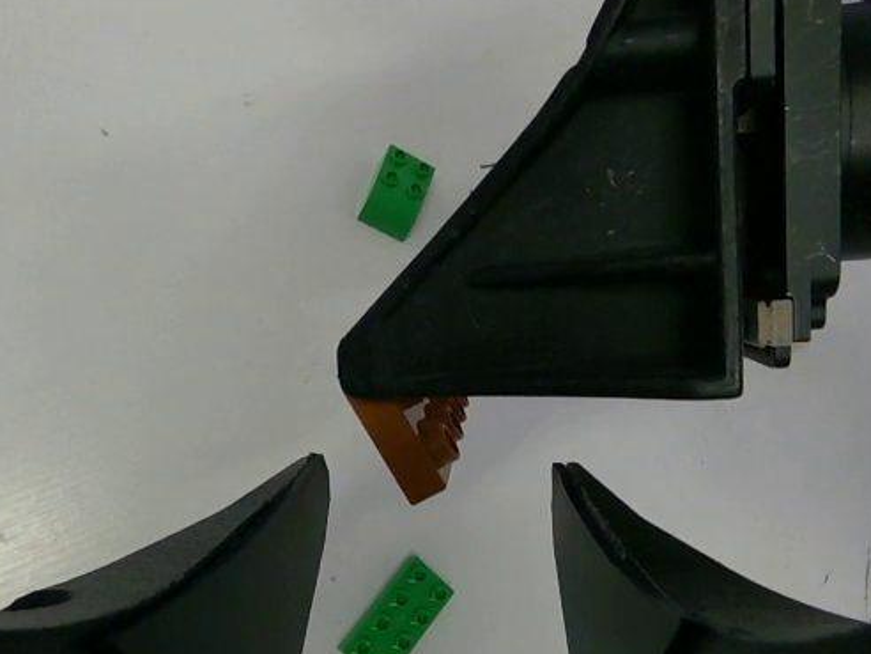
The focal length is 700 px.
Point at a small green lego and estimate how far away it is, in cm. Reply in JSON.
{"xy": [397, 190], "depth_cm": 41.7}
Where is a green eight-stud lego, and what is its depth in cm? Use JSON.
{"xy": [397, 619], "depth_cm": 37.5}
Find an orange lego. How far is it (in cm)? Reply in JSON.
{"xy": [415, 452], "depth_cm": 15.5}
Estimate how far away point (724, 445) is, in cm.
50.7
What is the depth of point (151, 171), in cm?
37.6
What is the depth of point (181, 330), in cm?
36.6
